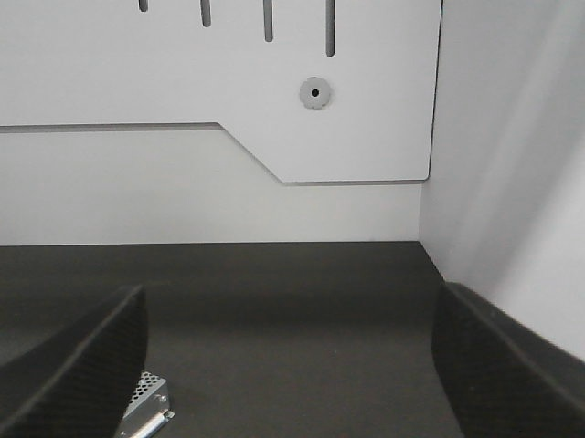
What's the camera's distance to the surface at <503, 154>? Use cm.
51.3 centimeters.
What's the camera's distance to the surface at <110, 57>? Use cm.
76.3 centimeters.
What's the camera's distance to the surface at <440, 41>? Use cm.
73.3 centimeters.
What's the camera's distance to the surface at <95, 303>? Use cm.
68.9 centimeters.
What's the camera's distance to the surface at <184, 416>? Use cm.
46.7 centimeters.
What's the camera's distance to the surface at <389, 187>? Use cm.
85.3 centimeters.
